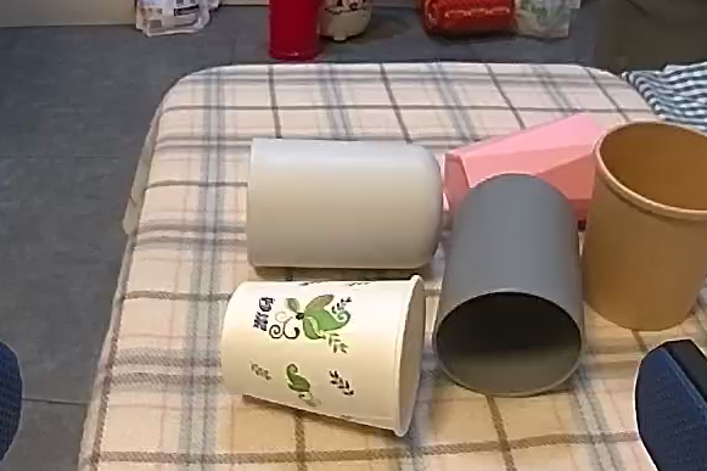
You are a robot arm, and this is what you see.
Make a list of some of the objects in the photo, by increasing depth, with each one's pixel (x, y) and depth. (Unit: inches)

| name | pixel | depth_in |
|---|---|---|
| white cylindrical cup | [352, 352] | 11.7 |
| gray cylindrical cup | [510, 321] | 14.8 |
| white cylindrical cup | [349, 206] | 15.3 |

